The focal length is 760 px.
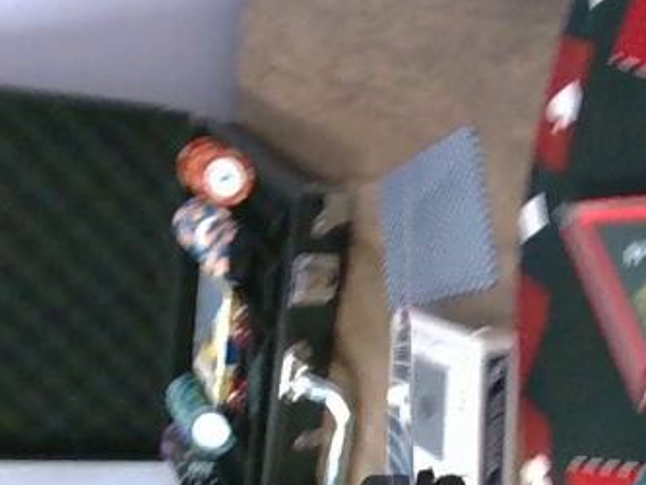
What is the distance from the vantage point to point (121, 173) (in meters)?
0.59

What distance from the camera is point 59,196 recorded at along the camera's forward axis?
1.921 feet

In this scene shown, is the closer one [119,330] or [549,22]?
[549,22]

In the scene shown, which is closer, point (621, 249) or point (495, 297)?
point (621, 249)

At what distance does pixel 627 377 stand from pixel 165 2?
1.618 feet

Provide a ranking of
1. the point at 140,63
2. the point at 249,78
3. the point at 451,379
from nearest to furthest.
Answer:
the point at 451,379, the point at 249,78, the point at 140,63

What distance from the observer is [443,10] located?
32.3 cm

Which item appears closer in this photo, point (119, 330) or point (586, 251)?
point (586, 251)

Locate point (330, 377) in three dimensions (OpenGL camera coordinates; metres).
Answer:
(0.005, -0.077, -0.434)

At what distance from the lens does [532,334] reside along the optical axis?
10.61 inches

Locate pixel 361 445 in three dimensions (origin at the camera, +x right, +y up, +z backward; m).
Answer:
(0.021, -0.108, -0.403)

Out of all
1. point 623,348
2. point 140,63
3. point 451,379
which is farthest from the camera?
point 140,63

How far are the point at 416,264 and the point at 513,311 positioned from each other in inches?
2.83

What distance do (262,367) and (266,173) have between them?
0.11 metres

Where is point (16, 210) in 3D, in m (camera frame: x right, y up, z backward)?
(-0.225, 0.024, -0.583)

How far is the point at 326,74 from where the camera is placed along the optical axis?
0.43 m

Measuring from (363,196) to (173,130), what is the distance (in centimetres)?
23.8

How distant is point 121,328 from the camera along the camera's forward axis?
62.6 cm

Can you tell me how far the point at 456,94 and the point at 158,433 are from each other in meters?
0.46

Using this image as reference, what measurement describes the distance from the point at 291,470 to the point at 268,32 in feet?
0.94

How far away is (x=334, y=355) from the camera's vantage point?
1.412 feet

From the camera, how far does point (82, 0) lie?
1.916 feet

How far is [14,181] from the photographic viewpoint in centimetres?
57.6
